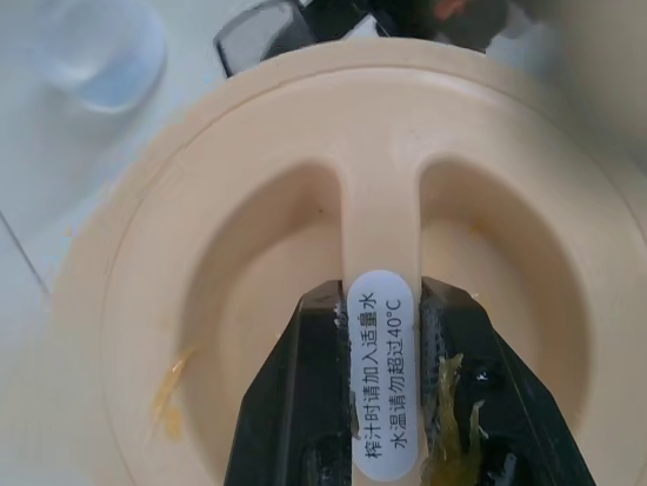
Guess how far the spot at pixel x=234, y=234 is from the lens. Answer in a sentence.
I'd say 110mm.

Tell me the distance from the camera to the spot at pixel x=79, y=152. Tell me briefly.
About 330mm.

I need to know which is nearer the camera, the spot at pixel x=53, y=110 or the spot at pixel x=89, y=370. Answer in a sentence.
The spot at pixel x=89, y=370 is the nearer one.

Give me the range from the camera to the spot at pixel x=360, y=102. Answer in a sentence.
That's 108mm.

